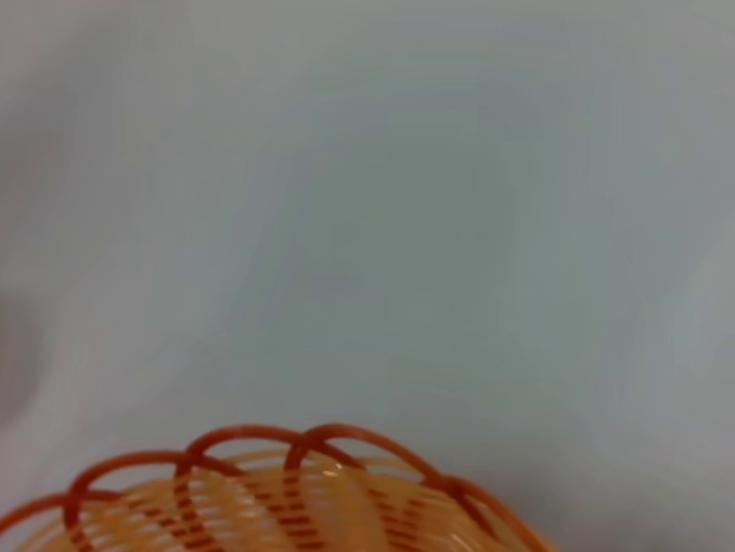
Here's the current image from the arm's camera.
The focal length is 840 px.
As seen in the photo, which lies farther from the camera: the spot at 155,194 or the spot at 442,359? spot at 155,194
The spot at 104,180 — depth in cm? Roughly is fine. 32
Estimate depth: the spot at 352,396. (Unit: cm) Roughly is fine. 25
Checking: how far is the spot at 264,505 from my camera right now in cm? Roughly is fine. 22
